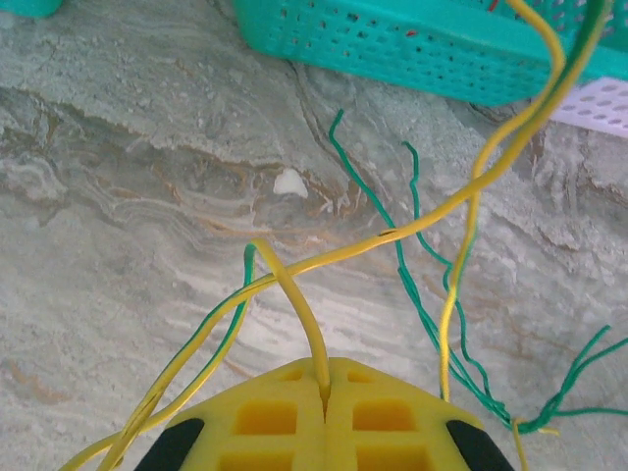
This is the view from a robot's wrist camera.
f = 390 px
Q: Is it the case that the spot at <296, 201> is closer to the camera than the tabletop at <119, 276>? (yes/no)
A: no
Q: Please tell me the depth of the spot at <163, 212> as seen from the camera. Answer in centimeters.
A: 21.5 centimeters
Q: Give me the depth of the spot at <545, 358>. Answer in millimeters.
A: 268 millimeters
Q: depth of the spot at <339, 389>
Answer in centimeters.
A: 7.4 centimeters
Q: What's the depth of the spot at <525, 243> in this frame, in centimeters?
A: 27.9 centimeters
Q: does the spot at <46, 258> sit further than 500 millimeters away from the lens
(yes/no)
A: no
